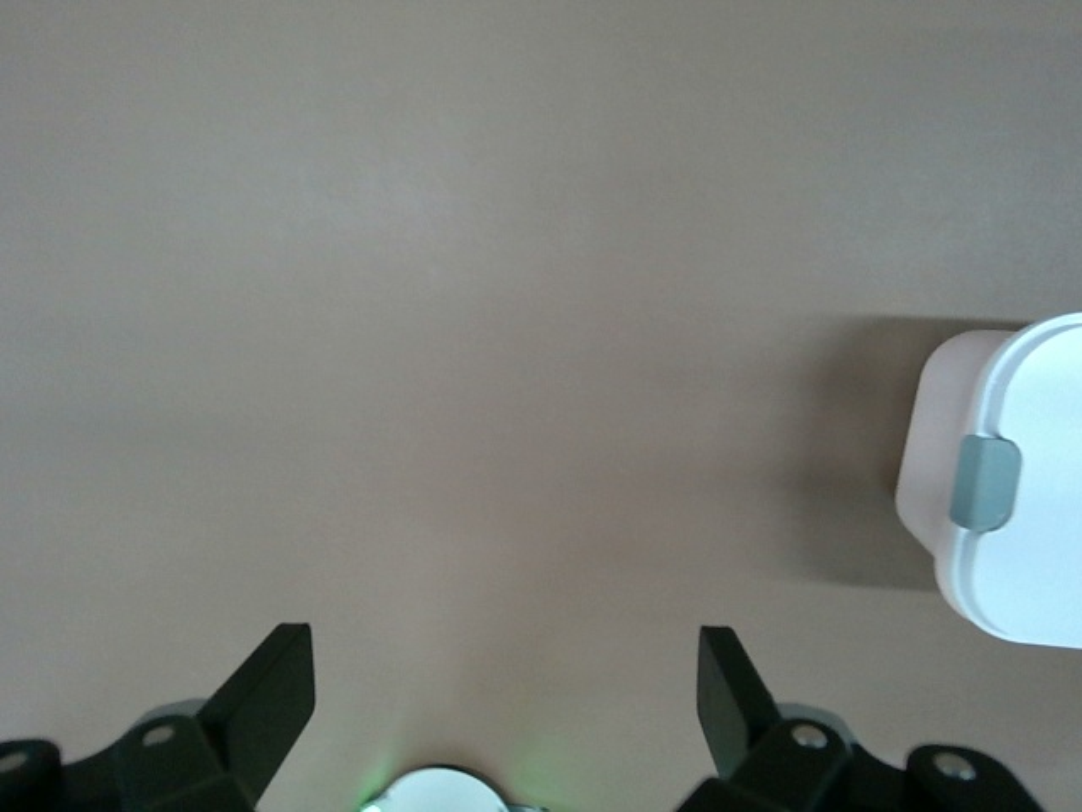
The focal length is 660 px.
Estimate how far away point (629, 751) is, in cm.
68.0
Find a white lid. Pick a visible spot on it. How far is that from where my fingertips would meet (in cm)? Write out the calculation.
Where the fingertips would meet: pixel (505, 661), depth ≈ 16.4 cm
White lid: pixel (1008, 574), depth ≈ 45.9 cm
Ahead = object depth − fingertip depth = 45.9 − 16.4 = 29.5 cm
Right of the fingertips ≈ 33.7 cm
Down from the fingertips ≈ 5.2 cm
Distance = √(ahead² + right² + down²) = √(29.5² + 33.7² + 5.2²) = 45.1 cm
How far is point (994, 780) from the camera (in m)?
0.091
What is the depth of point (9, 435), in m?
0.648
